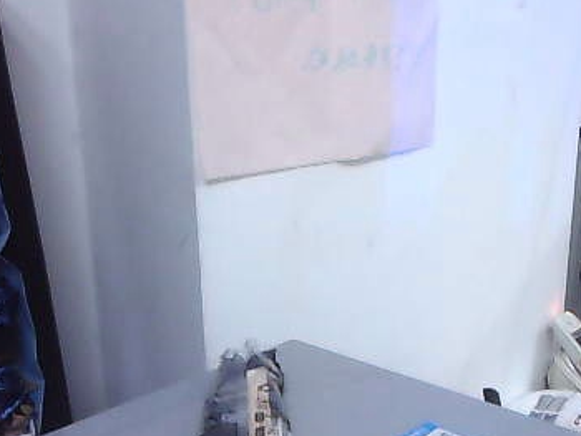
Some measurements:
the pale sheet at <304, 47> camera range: 26 inches.
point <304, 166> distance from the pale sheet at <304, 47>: 4 inches.
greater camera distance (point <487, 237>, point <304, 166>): Point <487, 237>.
